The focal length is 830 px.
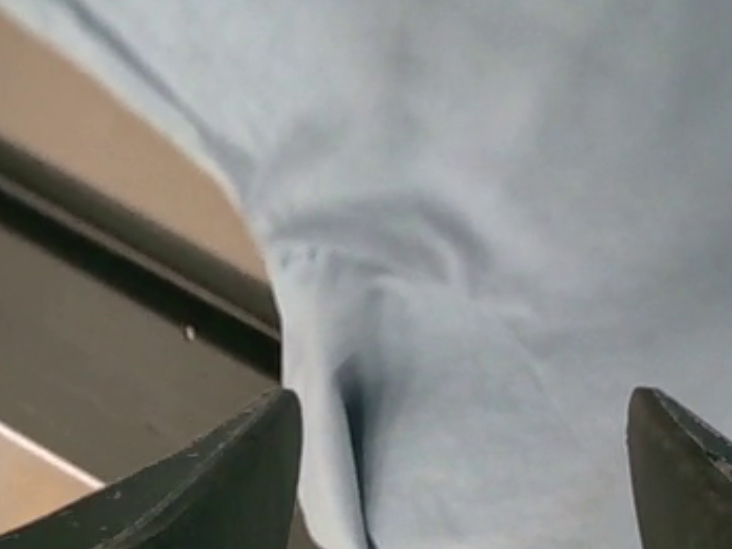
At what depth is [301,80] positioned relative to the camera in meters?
0.22

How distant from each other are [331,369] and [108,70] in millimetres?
106

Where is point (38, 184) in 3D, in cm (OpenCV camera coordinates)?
(-10.8, -3.0, 29.3)

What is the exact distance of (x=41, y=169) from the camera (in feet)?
0.94

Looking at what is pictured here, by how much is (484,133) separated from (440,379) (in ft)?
0.25

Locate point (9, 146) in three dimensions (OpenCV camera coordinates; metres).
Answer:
(-0.115, -0.042, 0.288)

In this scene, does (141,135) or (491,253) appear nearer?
(491,253)

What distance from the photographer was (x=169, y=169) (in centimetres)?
26.0

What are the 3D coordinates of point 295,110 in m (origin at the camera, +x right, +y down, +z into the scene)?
(-0.018, -0.043, 0.223)

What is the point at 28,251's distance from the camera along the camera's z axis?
314 mm

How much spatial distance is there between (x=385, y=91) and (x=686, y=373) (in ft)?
0.35

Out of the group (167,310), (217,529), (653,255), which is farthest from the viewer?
(167,310)

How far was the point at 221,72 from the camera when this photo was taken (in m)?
0.23

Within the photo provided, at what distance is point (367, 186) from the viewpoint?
22.4 centimetres

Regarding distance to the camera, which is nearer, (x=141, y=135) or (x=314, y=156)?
(x=314, y=156)

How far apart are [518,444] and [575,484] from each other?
0.072 feet

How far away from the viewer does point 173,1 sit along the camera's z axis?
222 mm

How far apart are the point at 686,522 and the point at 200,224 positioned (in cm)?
19.5

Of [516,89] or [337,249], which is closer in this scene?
[516,89]

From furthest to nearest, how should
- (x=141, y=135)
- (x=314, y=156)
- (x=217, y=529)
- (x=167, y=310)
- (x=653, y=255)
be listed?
(x=167, y=310) > (x=141, y=135) > (x=314, y=156) > (x=653, y=255) > (x=217, y=529)

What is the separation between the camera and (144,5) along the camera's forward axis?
8.96 inches

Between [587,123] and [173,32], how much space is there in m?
0.11

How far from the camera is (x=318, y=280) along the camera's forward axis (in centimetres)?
24.0
